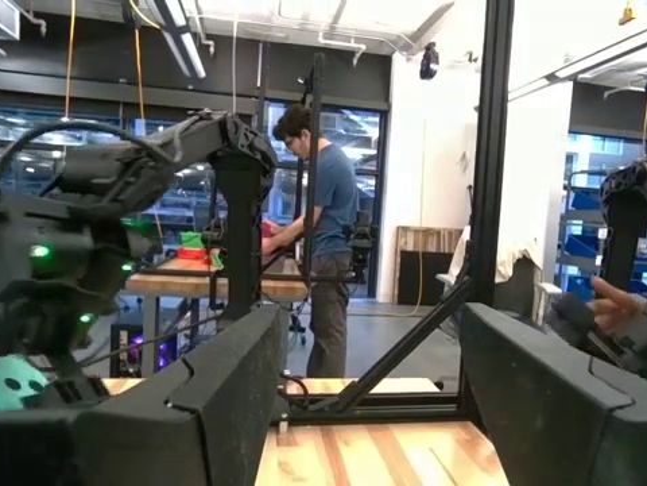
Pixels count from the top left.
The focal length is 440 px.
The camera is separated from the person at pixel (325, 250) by 203 centimeters.
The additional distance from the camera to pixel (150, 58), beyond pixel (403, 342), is 379 centimeters.
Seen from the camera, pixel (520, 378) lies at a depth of 8 centimeters.
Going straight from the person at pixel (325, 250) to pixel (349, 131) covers 311 centimeters.
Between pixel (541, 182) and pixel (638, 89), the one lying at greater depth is pixel (638, 89).
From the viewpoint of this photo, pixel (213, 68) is 456 centimeters away.
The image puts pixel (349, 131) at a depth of 486 centimeters.
